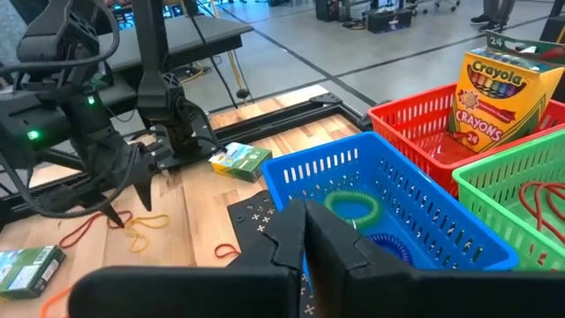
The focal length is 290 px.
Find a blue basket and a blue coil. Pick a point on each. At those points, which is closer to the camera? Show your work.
Blue basket: at (357, 163), depth ≈ 27.6 cm
Blue coil: at (387, 239), depth ≈ 22.7 cm
Comparison: 22.7 < 27.6
Answer: blue coil
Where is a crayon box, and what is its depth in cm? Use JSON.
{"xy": [513, 69], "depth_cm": 24.3}
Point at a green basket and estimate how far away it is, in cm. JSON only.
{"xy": [489, 179], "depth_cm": 22.4}
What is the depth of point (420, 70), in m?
2.876
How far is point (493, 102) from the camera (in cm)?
26.9
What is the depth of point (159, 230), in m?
0.470
